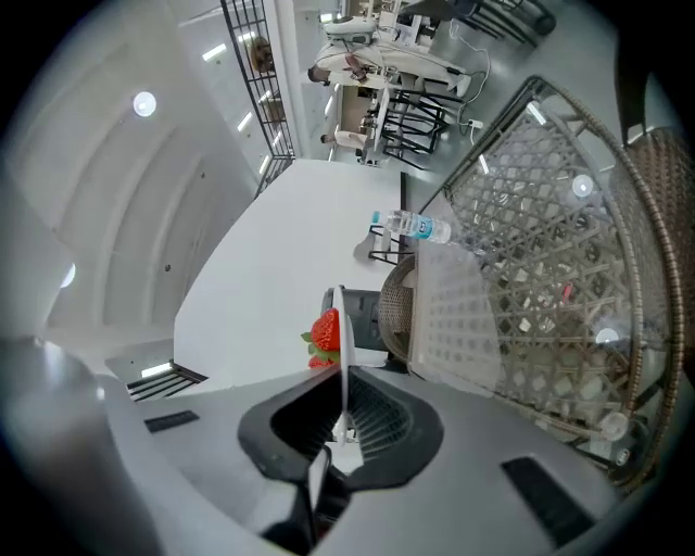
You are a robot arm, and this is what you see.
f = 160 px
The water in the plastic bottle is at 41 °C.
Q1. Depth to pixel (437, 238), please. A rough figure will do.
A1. about 0.4 m

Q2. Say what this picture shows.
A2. A gripper with dark fingers is in front of a white table, with a red strawberry shape by its fingers, a plastic bottle on the table's edge and woven furniture to the right.

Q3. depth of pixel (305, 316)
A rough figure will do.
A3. about 2.1 m

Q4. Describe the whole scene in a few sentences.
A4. A wide fisheye view, turned on its side, shows a bright indoor room with white walls and ceiling lights. A gripper reaches in from the bottom towards a white table, with a red strawberry shape beside its fingers and a plastic bottle near the table's edge. Woven furniture with a glassy, reflective surface stands on the right, and people sit at desks in the background.

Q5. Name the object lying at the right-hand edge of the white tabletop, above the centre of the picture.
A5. It is a clear plastic bottle with a blue cap and a blue label.

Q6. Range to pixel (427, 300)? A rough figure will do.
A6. about 0.5 m

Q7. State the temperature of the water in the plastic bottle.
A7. The water in the plastic bottle is at 41 °C.

